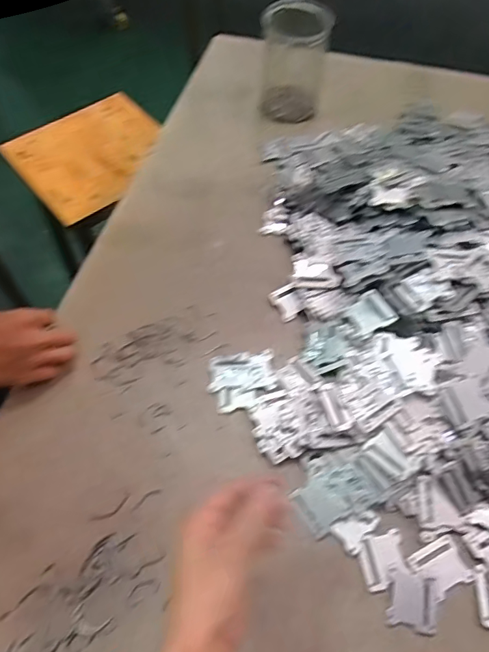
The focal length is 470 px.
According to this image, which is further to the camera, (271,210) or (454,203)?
(271,210)

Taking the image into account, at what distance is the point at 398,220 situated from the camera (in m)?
0.583

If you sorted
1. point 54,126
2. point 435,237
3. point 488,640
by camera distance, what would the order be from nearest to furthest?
point 488,640, point 435,237, point 54,126

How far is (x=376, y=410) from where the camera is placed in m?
0.470

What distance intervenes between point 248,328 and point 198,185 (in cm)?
26.7

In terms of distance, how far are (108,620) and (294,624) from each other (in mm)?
166

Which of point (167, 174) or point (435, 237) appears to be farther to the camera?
point (167, 174)

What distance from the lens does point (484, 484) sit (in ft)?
1.494

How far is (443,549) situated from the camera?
44.3 cm

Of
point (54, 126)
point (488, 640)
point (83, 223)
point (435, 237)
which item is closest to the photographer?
point (488, 640)

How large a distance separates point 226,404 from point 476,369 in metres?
0.269

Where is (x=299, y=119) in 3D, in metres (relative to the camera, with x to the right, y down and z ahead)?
(0.093, -0.348, 0.801)

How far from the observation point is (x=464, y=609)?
41.4cm

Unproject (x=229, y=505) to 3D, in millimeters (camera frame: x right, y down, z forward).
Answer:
(-11, 132, 337)

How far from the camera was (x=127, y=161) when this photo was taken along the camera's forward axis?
0.987 m

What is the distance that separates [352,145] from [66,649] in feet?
2.425

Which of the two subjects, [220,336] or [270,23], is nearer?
[220,336]

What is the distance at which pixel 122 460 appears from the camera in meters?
0.487

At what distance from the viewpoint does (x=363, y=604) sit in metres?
0.421

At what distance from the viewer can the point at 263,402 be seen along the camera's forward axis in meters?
0.515

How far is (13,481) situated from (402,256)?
0.496 metres

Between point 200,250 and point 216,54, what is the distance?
18.52 inches

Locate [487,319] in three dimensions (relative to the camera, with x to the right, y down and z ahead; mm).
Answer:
(274, -7, 528)
